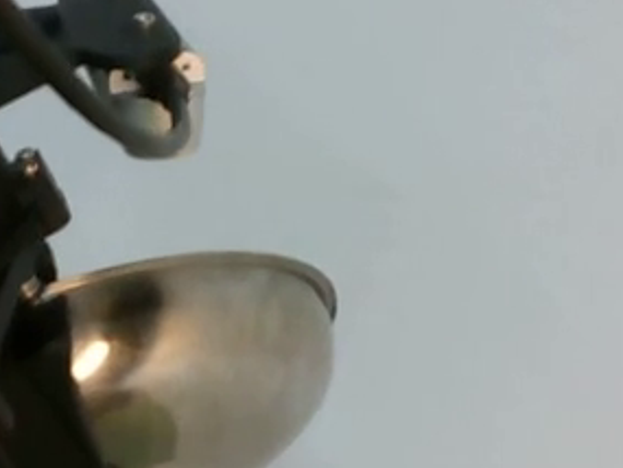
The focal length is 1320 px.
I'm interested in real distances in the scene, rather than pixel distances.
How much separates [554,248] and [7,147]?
40.0cm

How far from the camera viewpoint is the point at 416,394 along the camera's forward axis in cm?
64.4

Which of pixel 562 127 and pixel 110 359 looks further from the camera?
pixel 562 127

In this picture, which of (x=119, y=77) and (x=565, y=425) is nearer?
(x=119, y=77)

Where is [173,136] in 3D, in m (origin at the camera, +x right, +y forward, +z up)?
(-0.036, 0.350, 0.026)

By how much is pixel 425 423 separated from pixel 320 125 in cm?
16.2

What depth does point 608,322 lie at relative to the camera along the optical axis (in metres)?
0.58

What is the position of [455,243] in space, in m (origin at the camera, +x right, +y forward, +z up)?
(0.068, 0.631, -0.005)

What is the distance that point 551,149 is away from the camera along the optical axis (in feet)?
1.97

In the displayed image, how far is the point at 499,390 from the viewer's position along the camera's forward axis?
0.61m

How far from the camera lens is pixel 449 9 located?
0.64 meters

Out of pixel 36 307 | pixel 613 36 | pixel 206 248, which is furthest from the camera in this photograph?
pixel 206 248

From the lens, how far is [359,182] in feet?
2.19

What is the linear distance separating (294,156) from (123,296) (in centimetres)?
33.8

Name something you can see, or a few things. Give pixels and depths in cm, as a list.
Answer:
- lid (169,368): 37.4 cm

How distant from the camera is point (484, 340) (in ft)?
2.03

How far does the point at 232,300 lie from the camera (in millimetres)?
390

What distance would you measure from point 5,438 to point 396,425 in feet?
1.09
